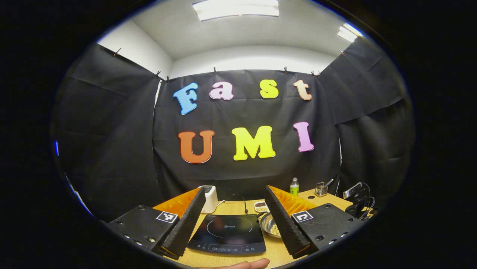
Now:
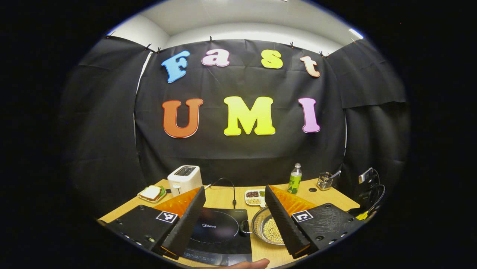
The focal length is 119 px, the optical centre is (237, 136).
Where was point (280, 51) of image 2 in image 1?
[276, 79]
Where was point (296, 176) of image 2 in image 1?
[295, 187]
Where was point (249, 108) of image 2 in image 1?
[253, 137]
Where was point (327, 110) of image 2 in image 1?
[320, 129]
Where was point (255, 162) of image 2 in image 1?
[260, 180]
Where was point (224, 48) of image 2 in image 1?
[228, 81]
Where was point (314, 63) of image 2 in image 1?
[306, 86]
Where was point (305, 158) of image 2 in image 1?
[303, 173]
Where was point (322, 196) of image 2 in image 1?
[320, 201]
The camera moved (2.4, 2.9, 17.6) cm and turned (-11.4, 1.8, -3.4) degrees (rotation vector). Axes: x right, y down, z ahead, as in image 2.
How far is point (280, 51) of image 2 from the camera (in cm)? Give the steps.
Match in image 1: (276, 79)
Lens distortion: too large to triangulate
Depth by eye ≈ 76.0 cm
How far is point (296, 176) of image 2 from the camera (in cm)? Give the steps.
Match in image 1: (295, 187)
Lens distortion: too large to triangulate
Depth by eye ≈ 49.9 cm
